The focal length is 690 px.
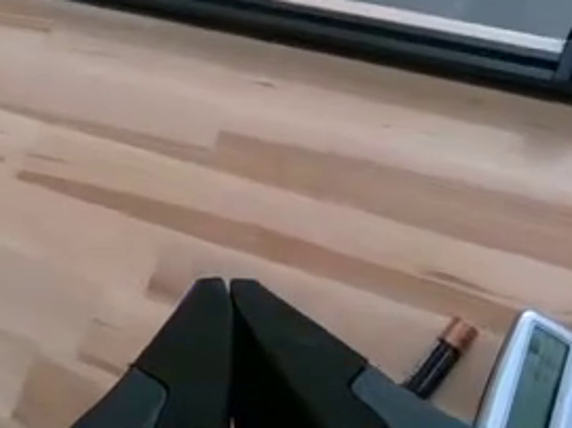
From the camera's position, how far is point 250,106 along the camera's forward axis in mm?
433

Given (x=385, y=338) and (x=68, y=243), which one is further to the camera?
(x=68, y=243)

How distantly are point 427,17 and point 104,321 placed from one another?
271 millimetres

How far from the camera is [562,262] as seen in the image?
38.6 cm

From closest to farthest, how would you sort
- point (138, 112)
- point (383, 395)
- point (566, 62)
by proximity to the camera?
point (383, 395) → point (566, 62) → point (138, 112)

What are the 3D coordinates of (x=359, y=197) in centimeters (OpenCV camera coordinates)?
(4.1, -1.0, 40.6)

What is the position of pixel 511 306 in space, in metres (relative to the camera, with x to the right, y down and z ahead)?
(0.114, 0.048, 0.378)

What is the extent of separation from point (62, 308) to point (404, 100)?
0.786 ft

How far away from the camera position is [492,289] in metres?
0.382

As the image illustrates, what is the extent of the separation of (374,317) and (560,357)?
3.49 inches

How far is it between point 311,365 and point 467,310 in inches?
12.48

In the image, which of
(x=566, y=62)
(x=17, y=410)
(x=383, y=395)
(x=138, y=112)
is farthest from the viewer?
(x=138, y=112)

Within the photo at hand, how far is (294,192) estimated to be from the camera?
1.342 feet

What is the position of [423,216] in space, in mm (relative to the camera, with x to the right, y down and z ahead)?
(74, 1, 400)

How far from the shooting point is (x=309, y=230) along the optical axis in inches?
15.74

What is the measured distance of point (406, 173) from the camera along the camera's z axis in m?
0.410

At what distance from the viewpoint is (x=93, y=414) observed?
6.2cm

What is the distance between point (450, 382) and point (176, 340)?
0.306 meters

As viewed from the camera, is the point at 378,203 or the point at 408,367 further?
the point at 378,203

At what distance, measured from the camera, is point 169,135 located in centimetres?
42.9

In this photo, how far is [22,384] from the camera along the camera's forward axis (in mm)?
373

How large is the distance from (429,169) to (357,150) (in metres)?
0.042

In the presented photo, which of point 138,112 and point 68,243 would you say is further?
point 138,112
